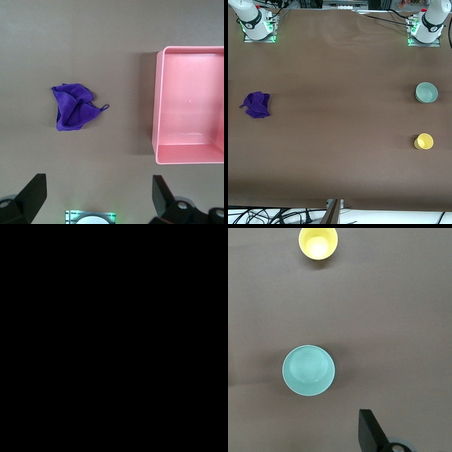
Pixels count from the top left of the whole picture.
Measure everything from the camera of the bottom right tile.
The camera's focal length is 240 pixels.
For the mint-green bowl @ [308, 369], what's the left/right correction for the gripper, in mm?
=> 18mm right
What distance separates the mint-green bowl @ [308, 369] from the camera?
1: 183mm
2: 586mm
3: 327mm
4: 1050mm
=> 2
